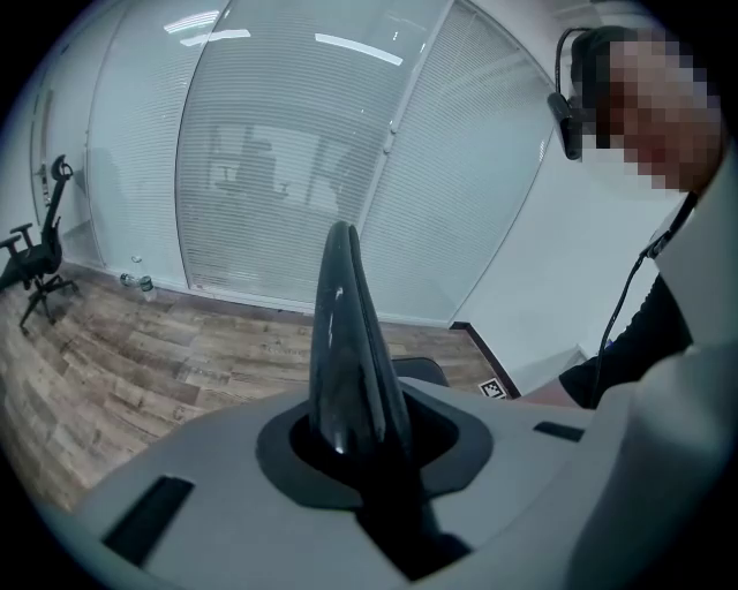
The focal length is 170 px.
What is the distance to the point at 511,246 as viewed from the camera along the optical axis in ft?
3.803

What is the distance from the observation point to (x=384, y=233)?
1.001m

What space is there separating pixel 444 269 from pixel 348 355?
1314 mm

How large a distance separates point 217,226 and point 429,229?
50.10 inches

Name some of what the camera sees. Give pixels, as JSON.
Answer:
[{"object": "office chair", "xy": [35, 259]}]

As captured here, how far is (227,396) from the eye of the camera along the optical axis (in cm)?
61.2

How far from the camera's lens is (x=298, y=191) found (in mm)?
780

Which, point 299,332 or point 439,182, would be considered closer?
point 439,182

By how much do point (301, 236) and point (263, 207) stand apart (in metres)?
0.261

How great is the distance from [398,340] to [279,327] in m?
0.851

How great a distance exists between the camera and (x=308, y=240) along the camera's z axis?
0.950 metres

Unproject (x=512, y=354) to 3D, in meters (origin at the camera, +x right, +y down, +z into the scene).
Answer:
(1.259, 0.514, 1.241)

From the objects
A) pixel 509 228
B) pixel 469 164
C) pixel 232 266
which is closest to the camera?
pixel 469 164

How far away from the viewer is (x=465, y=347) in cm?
150.3

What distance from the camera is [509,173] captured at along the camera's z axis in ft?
2.756

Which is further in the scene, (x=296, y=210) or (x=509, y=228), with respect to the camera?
(x=509, y=228)

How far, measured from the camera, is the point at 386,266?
114.2 cm

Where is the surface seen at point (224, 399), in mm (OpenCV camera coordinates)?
(-666, 476, 595)
